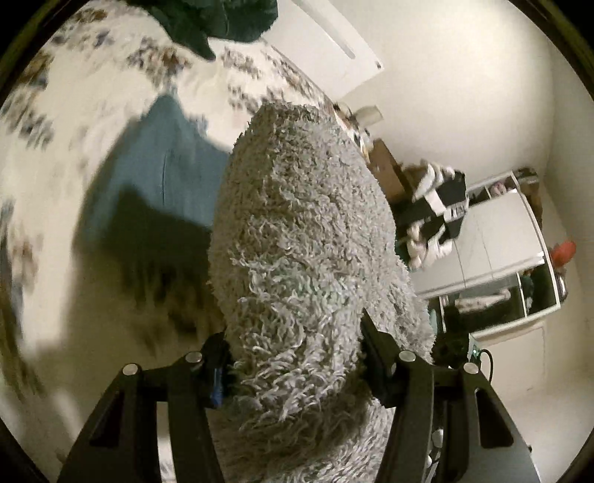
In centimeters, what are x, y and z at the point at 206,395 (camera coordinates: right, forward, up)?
(-3.2, 6.4, -5.0)

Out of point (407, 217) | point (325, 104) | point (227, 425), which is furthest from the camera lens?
point (407, 217)

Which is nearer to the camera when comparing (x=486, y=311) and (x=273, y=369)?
(x=273, y=369)

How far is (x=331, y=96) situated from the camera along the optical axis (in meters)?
1.441

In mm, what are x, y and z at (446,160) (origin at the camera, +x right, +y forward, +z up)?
(1697, 2062, 1039)

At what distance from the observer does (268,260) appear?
93mm

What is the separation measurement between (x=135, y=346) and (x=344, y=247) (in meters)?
0.315

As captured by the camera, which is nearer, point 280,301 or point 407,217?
point 280,301

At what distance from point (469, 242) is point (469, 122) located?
142.3 cm

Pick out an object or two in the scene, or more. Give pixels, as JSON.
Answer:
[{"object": "floral bed cover", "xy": [74, 111]}]

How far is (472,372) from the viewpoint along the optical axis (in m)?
0.060

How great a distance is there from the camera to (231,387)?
74 mm

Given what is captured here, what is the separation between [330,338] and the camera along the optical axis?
0.085m

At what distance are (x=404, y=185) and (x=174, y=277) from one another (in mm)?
2161

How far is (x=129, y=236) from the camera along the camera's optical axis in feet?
0.865

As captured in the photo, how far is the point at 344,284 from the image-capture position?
0.100 m

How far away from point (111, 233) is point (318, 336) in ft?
1.048

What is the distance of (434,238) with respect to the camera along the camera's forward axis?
1668 mm
